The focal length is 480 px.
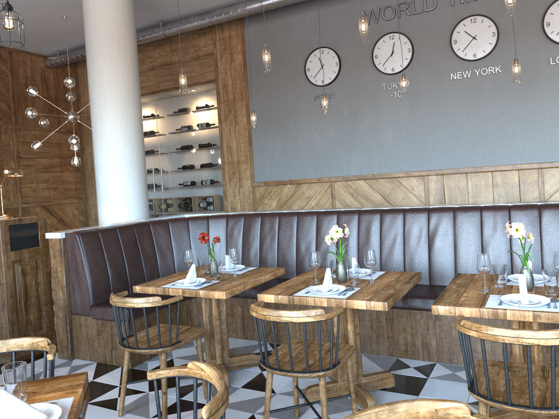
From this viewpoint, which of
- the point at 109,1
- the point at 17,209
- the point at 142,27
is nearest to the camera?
the point at 109,1

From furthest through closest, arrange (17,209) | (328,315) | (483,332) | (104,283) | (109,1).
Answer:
(17,209), (109,1), (104,283), (328,315), (483,332)

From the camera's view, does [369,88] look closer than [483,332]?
No

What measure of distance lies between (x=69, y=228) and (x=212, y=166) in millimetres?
3285

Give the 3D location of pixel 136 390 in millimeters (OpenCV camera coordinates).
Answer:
(-1061, 1496, 3581)

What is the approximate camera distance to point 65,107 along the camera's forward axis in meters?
9.25

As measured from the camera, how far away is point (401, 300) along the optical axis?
12.5ft

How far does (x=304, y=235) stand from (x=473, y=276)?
1.87 m

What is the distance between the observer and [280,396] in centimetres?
332

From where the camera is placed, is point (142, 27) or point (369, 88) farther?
point (142, 27)

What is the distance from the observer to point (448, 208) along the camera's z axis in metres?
4.17

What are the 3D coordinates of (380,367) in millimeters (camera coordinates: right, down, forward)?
(773, 1368, 3692)

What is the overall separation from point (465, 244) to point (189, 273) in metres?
2.26

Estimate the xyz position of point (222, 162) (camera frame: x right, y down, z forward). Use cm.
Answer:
(-93, -43, 789)

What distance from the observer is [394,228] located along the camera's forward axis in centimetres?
432

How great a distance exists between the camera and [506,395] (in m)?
2.11

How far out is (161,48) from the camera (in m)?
8.42

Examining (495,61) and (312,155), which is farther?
(312,155)

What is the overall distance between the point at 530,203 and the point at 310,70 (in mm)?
3918

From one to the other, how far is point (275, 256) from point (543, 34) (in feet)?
13.3

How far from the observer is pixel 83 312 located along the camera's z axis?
14.0ft

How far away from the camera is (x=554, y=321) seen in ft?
7.55

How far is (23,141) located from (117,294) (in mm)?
6385
